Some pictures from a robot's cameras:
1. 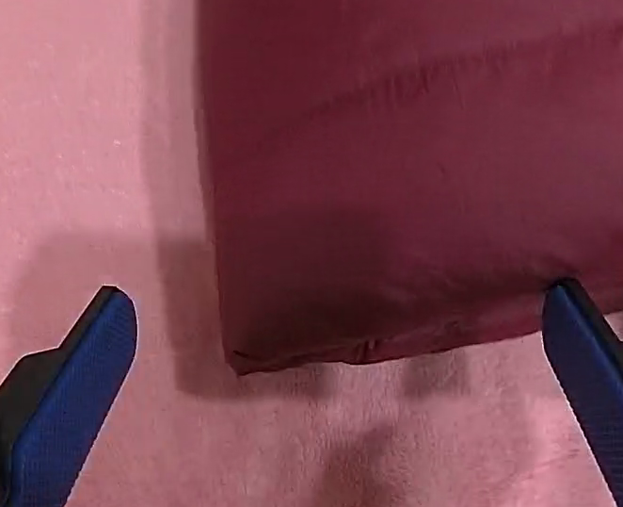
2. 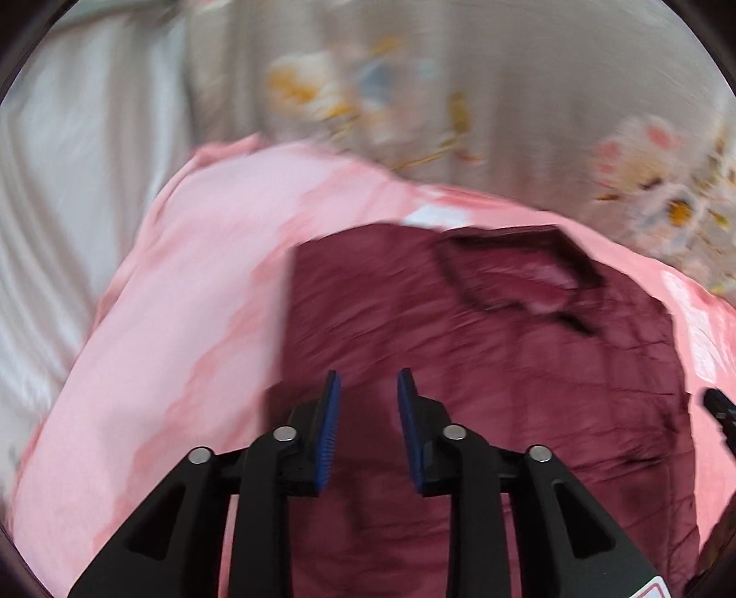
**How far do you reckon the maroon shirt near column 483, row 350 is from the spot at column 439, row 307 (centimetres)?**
6.3

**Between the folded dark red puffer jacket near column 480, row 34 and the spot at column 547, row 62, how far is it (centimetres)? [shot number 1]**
1.7

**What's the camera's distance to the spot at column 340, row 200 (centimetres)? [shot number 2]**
37.0

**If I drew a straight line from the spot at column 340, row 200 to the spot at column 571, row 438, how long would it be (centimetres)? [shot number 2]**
39.3

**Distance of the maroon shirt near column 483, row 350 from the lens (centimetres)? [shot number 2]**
26.0

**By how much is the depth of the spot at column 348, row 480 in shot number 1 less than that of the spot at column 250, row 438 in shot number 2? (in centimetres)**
4.4

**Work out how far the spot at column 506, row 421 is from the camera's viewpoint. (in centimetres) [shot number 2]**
20.9

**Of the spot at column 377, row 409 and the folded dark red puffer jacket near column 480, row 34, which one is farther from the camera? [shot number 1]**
spot at column 377, row 409

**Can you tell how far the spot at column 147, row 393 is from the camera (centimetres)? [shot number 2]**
21.6

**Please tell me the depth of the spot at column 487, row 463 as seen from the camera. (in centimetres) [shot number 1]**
16.6

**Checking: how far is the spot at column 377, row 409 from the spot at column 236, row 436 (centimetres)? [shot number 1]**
4.2

